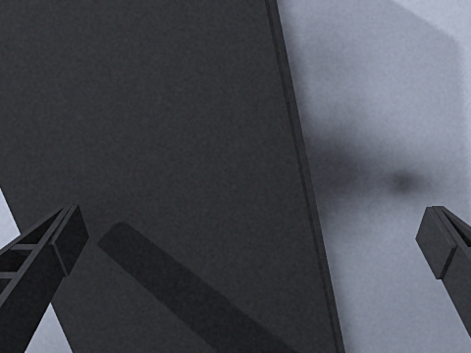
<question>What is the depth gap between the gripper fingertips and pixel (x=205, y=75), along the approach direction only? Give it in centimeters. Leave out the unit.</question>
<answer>0.8</answer>
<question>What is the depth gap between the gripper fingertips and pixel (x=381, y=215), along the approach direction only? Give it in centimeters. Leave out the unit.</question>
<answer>1.5</answer>
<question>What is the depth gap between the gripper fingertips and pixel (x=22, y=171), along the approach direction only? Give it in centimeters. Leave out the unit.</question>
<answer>0.9</answer>
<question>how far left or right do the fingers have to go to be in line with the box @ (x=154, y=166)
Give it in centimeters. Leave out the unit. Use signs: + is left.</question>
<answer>2.5</answer>
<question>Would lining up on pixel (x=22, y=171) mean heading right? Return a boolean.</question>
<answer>false</answer>
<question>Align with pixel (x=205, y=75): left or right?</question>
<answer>left</answer>
